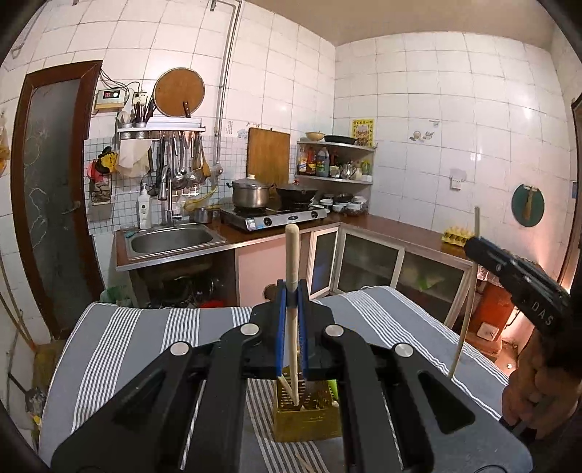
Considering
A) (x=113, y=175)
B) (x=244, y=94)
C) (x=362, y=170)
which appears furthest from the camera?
(x=362, y=170)

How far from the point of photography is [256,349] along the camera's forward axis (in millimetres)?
71

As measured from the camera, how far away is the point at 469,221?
1.410 m

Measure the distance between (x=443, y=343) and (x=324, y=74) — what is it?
2.529 metres

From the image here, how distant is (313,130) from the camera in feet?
6.798

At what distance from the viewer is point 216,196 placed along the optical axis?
155.6cm

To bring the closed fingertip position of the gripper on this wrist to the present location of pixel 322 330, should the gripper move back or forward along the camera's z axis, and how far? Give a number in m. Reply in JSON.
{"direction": "back", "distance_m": 0.052}

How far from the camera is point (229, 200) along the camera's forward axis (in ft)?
5.360

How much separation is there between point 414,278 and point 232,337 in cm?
159.8

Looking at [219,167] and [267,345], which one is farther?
[219,167]

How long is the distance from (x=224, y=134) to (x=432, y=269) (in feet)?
5.659

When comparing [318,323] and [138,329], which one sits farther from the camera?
[138,329]

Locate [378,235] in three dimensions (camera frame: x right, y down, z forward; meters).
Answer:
(0.615, 0.027, 1.496)

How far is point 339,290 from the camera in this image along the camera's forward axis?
1.835 meters

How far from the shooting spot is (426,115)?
1.509 m

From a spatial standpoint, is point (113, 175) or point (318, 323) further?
point (113, 175)

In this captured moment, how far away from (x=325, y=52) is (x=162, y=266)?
8.402 feet

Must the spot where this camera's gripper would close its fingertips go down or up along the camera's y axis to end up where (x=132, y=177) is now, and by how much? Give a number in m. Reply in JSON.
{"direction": "up", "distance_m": 0.348}

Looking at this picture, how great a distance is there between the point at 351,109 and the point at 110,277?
2.606 meters

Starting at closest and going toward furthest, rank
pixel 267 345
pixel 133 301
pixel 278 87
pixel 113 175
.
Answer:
pixel 267 345, pixel 133 301, pixel 113 175, pixel 278 87

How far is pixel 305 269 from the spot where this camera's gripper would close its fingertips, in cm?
149.6

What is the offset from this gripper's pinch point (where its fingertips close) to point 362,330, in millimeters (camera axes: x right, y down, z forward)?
(187, 224, 400)

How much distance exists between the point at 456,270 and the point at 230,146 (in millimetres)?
1776

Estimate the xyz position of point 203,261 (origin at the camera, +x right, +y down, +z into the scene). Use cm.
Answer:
(-45.8, 15.1, 110.8)

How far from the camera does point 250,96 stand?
1.530 meters

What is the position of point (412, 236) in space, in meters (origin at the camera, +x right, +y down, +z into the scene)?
(0.890, 0.031, 1.483)

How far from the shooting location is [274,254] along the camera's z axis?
1.396 metres
